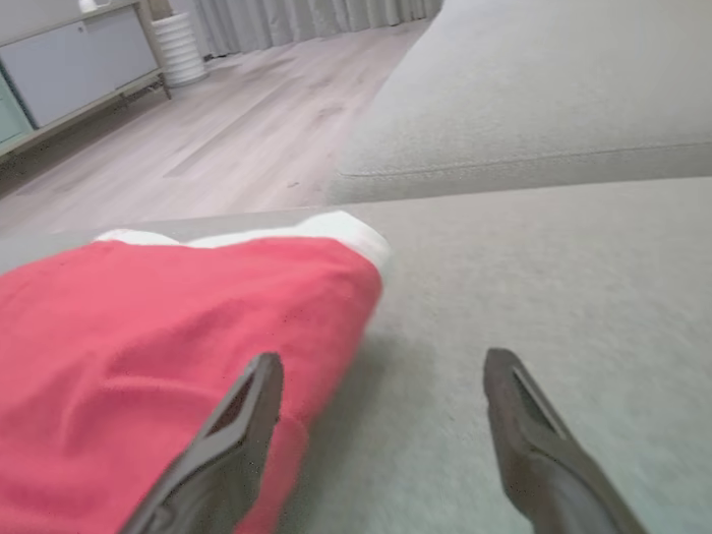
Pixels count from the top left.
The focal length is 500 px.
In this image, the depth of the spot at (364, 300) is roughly 0.171 meters.
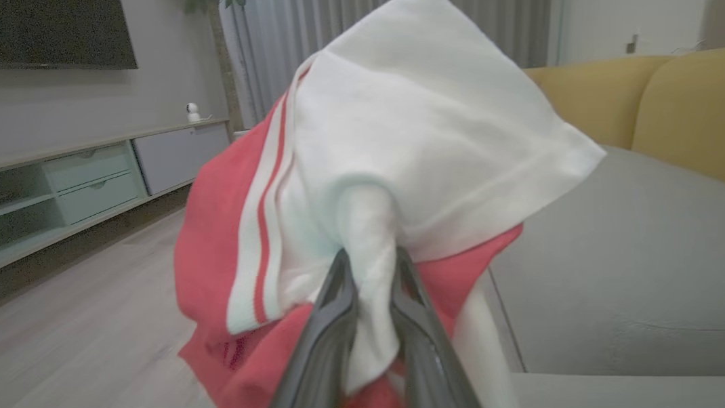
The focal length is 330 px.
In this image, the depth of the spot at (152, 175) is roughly 1.882 meters.
